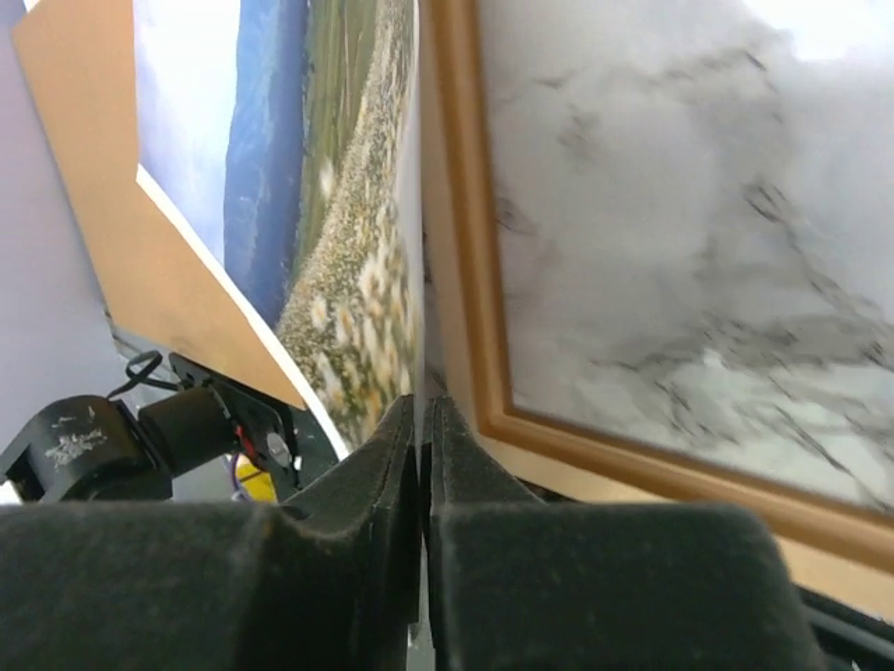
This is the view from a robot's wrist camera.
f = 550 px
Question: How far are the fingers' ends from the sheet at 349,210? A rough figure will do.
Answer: 0.14m

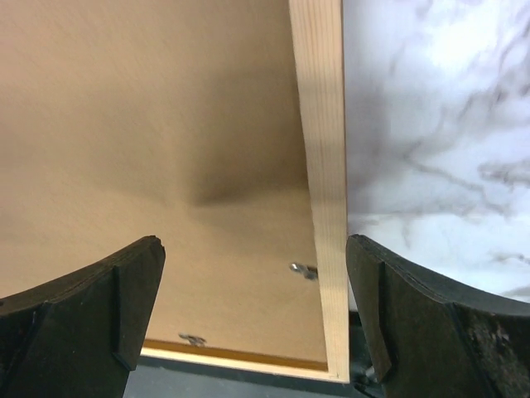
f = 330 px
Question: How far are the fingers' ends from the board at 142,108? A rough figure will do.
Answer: 0.08m

